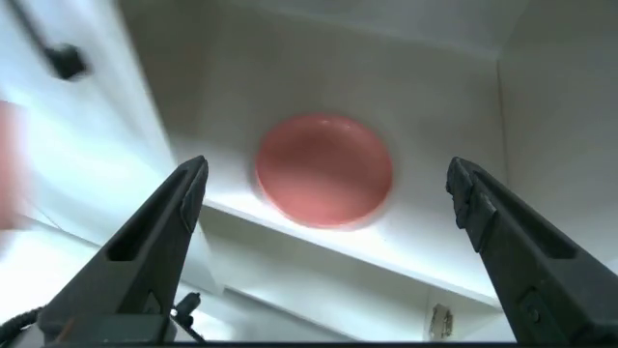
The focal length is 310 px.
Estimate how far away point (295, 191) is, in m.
0.35
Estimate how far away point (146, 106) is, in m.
0.27
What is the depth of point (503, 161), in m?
0.40
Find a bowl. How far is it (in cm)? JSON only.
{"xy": [323, 169], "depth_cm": 36.6}
